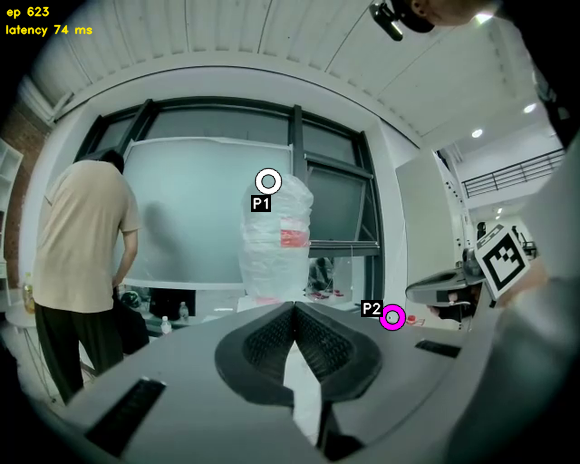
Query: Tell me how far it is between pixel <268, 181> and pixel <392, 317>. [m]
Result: 1.570m
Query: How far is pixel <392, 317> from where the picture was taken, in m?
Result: 1.030m
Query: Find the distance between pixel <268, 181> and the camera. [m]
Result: 0.437m
